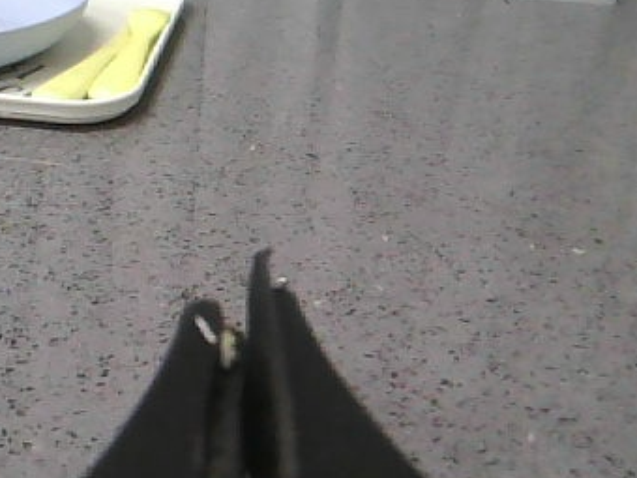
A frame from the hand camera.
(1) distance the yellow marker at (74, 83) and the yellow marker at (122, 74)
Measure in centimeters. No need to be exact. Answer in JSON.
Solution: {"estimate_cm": 3}
